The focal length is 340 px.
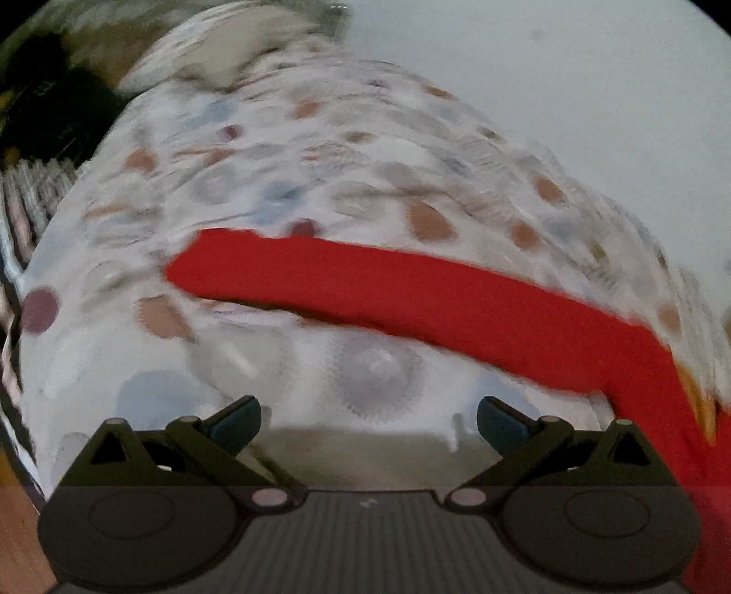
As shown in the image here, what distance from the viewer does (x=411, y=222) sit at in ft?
1.089

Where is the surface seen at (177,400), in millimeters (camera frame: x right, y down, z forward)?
(-109, 47, 166)

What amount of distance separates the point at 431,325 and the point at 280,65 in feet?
1.866

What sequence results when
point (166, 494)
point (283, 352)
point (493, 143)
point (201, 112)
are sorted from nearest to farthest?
point (166, 494) → point (283, 352) → point (201, 112) → point (493, 143)

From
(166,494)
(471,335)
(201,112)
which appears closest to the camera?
(166,494)

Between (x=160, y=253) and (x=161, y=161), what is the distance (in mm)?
207

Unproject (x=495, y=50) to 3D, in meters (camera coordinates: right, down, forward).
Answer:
(0.511, -1.083, 0.985)

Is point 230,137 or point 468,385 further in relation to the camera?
point 230,137

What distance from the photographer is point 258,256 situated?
0.859 ft

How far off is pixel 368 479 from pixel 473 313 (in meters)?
0.157

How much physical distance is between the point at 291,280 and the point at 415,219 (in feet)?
0.519

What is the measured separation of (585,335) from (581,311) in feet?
0.136

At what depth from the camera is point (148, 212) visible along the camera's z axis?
296 millimetres

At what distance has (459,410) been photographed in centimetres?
20.1

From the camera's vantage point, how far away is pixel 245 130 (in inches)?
17.37

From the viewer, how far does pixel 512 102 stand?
1.071 m

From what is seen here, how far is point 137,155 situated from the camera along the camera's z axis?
0.351 meters

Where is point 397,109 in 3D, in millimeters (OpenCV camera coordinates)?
(44, -330, 464)

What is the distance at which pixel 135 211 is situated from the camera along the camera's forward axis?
285mm

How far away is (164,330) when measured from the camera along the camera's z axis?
20.1cm

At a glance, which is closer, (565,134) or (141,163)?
(141,163)

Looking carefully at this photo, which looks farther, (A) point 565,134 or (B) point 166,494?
(A) point 565,134

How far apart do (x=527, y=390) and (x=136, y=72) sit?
828 millimetres
